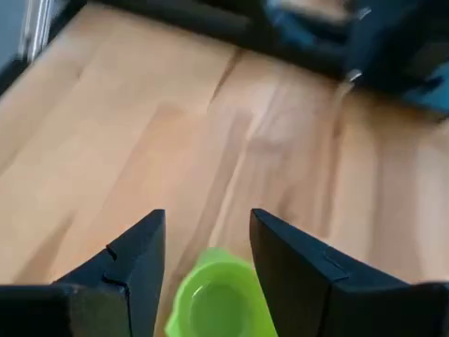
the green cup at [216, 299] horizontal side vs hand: right
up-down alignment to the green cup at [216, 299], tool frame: down 0.103 m
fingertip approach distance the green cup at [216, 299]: 0.071 m
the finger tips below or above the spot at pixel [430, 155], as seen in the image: below
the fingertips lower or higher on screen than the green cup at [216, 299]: higher
